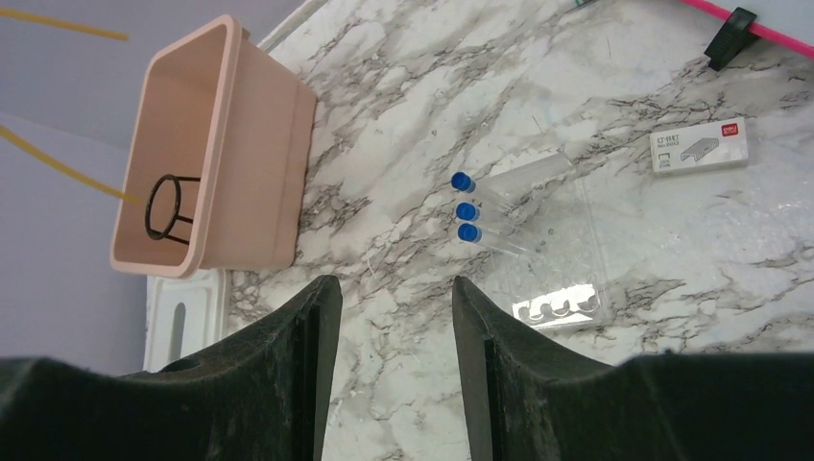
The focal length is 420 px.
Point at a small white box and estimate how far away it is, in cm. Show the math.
Location: (699, 148)
Opposite edges: (696, 126), (702, 170)
Size in the image = sqrt((702 - 696)**2 + (170 - 126)**2) = 44 px
True size ~ 3.1 cm
Depth = focal length * true size / size in the image = 420 * 3.1 / 44 = 29.6 cm
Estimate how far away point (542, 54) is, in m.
0.383
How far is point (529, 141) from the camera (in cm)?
37.6
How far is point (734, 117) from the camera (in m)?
0.289
